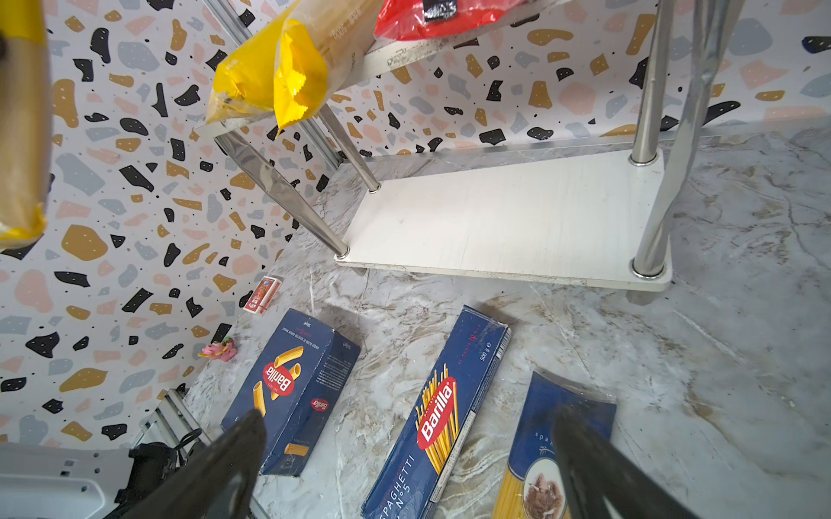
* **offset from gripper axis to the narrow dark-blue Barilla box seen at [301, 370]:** left by 0.165 metres; down by 0.251 metres
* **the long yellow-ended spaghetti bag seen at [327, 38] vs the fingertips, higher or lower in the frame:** higher
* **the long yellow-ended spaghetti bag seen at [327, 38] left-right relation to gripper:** left
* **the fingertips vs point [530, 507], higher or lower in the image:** higher
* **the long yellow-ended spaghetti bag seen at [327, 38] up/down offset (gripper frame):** up by 0.121 metres
